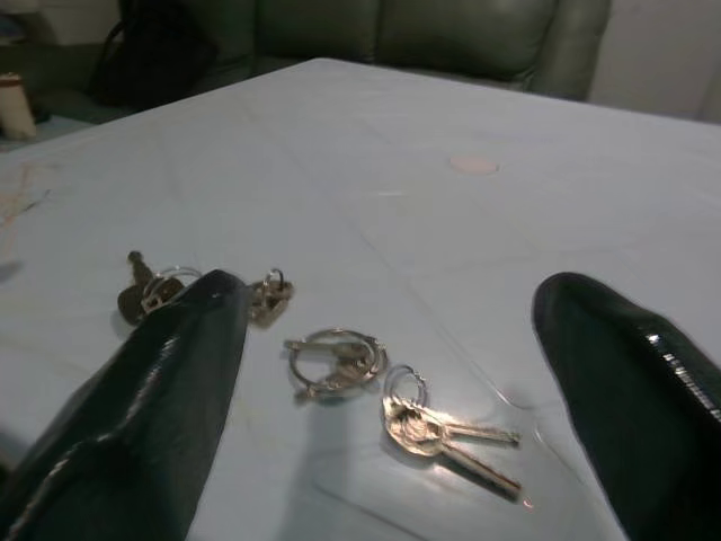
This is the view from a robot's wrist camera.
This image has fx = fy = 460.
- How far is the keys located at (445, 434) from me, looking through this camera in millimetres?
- 180 millimeters
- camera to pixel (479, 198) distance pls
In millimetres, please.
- 373 millimeters
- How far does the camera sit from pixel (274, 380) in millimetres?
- 198 millimeters
